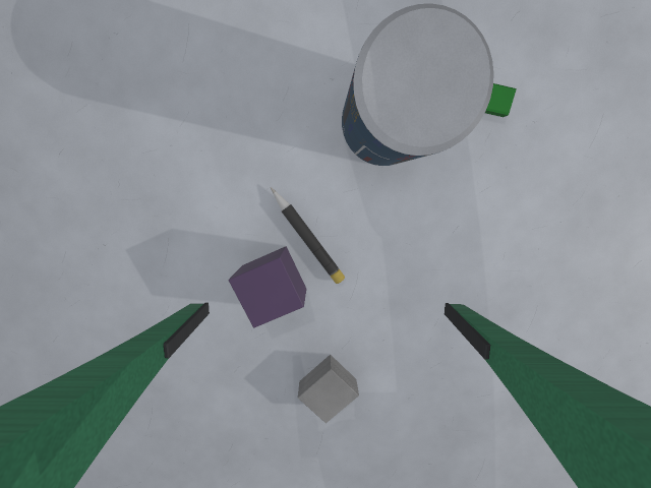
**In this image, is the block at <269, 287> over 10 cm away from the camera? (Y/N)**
Y

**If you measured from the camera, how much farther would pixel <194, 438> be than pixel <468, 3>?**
around 7.6 cm

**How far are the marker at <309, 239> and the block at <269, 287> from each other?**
around 5.7 cm

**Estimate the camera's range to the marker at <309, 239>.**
around 27.4 cm

